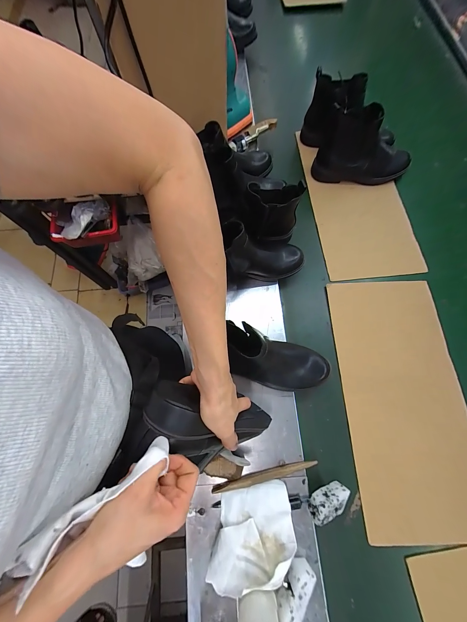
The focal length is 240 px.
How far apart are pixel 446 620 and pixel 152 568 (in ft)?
3.455

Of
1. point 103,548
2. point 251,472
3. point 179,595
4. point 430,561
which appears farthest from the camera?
point 179,595

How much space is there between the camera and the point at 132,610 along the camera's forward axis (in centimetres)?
100.2

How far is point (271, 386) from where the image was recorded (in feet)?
1.567

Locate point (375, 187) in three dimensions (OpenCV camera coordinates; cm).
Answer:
(41.2, -35.8, 70.3)

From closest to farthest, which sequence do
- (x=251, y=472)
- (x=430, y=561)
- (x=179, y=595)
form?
(x=251, y=472) < (x=430, y=561) < (x=179, y=595)

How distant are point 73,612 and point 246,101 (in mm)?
2019

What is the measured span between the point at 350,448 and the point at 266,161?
28.09 inches

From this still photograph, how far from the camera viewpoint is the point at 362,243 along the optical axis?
2.234 feet

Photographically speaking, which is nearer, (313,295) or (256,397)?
(256,397)

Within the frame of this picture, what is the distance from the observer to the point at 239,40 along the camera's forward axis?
86.8 cm

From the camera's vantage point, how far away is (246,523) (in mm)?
412

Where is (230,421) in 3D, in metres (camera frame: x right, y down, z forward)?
(-0.004, 0.127, 0.277)

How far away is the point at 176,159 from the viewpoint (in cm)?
18.8

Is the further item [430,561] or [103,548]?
[430,561]

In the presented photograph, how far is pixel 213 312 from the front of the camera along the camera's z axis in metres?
0.238

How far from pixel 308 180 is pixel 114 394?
754mm

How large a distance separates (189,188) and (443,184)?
3.298 feet

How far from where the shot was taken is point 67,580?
0.620ft

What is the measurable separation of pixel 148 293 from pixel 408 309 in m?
1.229

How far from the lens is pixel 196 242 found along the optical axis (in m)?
0.208

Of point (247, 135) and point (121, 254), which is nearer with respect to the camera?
point (247, 135)

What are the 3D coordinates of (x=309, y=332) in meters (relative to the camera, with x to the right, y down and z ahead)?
(0.182, 0.052, 0.576)
